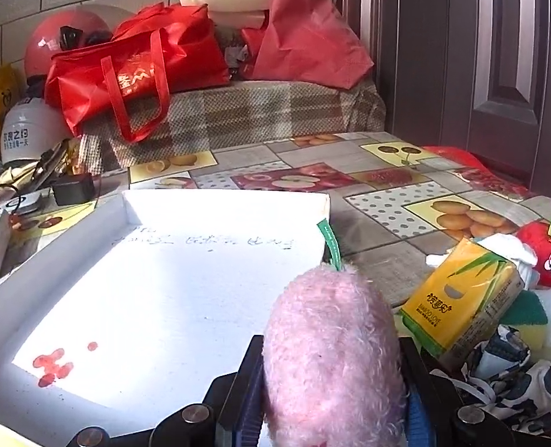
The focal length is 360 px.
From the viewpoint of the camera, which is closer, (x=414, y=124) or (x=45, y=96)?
(x=45, y=96)

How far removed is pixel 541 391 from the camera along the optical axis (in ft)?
0.386

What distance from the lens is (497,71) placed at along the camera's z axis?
2.325 ft

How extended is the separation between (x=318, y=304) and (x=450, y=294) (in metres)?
0.132

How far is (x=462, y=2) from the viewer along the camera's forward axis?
2.454 feet

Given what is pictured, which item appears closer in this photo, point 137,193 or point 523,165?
point 137,193

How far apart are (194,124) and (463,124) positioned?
2.235 feet

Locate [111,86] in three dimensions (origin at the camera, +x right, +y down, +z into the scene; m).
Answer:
(-0.341, -0.283, 0.653)

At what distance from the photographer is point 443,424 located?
66 mm

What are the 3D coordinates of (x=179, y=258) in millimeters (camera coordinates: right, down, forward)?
(-90, 31, 331)

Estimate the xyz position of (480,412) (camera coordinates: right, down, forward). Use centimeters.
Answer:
(4.7, 4.4, 6.6)

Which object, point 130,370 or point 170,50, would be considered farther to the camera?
point 170,50

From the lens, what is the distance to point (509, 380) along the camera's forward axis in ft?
0.442

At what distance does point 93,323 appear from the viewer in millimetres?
246

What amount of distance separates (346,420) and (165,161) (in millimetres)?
621

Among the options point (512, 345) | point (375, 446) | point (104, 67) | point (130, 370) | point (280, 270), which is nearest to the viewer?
point (375, 446)

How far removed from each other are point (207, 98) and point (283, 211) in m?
0.495

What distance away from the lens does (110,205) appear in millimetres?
378

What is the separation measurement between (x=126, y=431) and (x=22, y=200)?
50.9cm

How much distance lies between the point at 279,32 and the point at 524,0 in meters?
0.577

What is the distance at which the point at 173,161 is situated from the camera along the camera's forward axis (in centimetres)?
63.4

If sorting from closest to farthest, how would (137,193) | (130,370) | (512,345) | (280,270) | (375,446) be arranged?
(375,446) < (512,345) < (130,370) < (280,270) < (137,193)

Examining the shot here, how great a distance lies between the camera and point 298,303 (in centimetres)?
9.6
